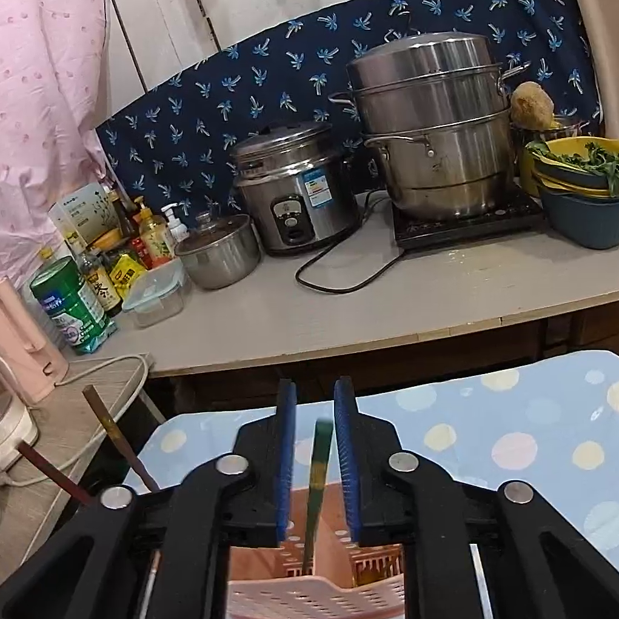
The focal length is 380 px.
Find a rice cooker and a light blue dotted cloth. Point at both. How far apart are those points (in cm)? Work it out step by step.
Rice cooker: pixel (294, 177), depth ≈ 72.0 cm
Light blue dotted cloth: pixel (573, 426), depth ≈ 30.6 cm
Gap in the image plane ≈ 48.5 cm
Depth gap = 72.0 - 30.6 = 41.4 cm
Distance = sqrt(gap in the image plane^2 + depth gap^2) = sqrt(48.5^2 + 41.4^2) = 63.8 cm
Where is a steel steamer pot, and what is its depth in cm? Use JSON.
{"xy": [428, 95], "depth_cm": 51.1}
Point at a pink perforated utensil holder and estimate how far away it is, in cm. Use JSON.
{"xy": [270, 593], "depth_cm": 17.7}
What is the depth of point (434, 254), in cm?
64.1
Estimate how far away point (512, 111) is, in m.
0.62
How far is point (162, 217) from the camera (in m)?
0.98
